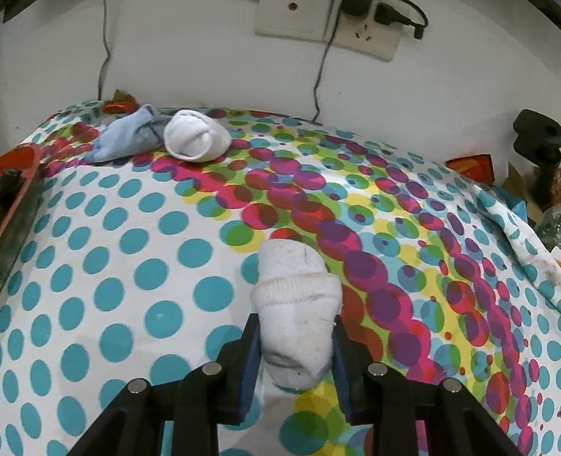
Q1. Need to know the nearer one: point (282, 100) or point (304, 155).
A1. point (304, 155)

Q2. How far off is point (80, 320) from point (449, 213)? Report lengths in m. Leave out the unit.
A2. 0.339

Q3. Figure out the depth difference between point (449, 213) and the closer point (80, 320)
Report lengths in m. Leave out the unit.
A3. 0.113

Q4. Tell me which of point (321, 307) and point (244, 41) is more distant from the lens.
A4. point (244, 41)

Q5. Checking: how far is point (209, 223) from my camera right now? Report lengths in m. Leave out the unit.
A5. 0.182

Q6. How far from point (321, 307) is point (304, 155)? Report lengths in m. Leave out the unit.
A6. 0.194

